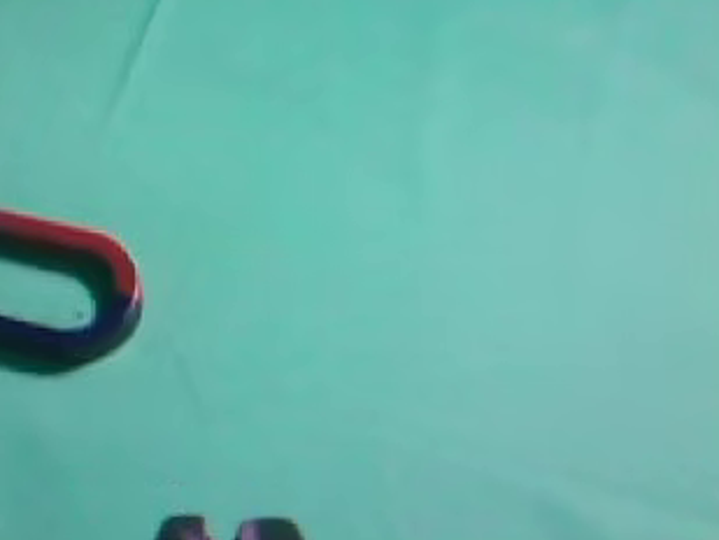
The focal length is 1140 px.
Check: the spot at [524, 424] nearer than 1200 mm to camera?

yes

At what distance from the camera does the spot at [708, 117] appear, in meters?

Its depth is about 0.599 m.

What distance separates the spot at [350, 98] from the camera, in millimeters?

Roughly 602 mm from the viewpoint.

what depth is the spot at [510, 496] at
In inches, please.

20.2 in.

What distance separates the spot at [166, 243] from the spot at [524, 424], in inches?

About 7.6 in, straight-line.

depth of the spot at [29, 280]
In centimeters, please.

55.0 cm, roughly.

